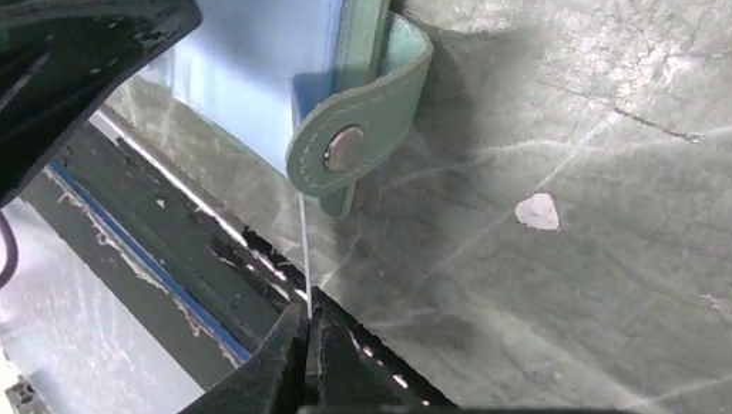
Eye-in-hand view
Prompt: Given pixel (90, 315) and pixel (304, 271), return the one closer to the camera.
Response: pixel (304, 271)

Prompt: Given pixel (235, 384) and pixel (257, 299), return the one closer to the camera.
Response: pixel (235, 384)

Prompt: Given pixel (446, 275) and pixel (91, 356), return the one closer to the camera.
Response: pixel (446, 275)

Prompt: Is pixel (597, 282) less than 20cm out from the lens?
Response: yes

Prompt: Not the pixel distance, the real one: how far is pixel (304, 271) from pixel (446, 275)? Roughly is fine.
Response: 6cm

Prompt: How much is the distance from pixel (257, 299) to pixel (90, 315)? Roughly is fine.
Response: 21cm

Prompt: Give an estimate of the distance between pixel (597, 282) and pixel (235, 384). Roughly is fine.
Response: 8cm

